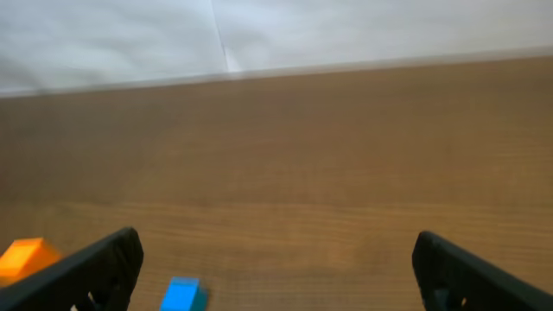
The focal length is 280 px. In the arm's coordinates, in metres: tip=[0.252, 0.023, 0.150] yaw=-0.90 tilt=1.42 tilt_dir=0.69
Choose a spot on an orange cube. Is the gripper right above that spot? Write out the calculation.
Orange cube: at (28, 257)
Spot straight below the gripper: below the picture
Offset right in the picture ≈ -0.203 m
Offset up in the picture ≈ 0.061 m
Picture right, in the arm's axes = (cos(yaw), sin(yaw)) = (cos(-0.90), sin(-0.90)) = (0.622, -0.783)
Picture up, in the arm's axes = (-sin(yaw), cos(yaw)) = (0.783, 0.622)
Move = offset right * picture right + offset up * picture up = -0.203 * (0.622, -0.783) + 0.061 * (0.783, 0.622) = (-0.079, 0.197) m
New position = tip + move = (0.252, 0.023) + (-0.079, 0.197) = (0.173, 0.220) m
Length of the move = sqrt((-0.079)^2 + 0.197^2) = 0.212 m
Lined up (within 0.02 m)? 0.212 >= 0.02, so no
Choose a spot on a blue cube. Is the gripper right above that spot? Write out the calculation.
Blue cube: at (184, 295)
Spot straight below the gripper: below the picture
Offset right in the picture ≈ -0.096 m
Offset up in the picture ≈ 0.054 m
Picture right, in the arm's axes = (cos(yaw), sin(yaw)) = (cos(-0.90), sin(-0.90)) = (0.622, -0.783)
Picture up, in the arm's axes = (-sin(yaw), cos(yaw)) = (0.783, 0.622)
Move = offset right * picture right + offset up * picture up = -0.096 * (0.622, -0.783) + 0.054 * (0.783, 0.622) = (-0.017, 0.109) m
New position = tip + move = (0.252, 0.023) + (-0.017, 0.109) = (0.235, 0.132) m
Length of the move = sqrt((-0.017)^2 + 0.109^2) = 0.110 m
Lined up (within 0.02 m)? 0.110 >= 0.02, so no
